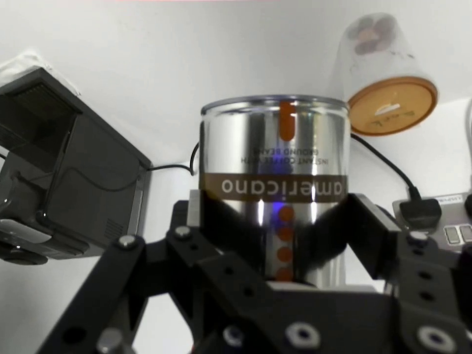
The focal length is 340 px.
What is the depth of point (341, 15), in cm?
44.7
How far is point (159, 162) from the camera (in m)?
0.799
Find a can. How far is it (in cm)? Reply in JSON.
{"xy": [275, 138], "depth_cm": 13.9}
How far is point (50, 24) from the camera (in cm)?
48.8
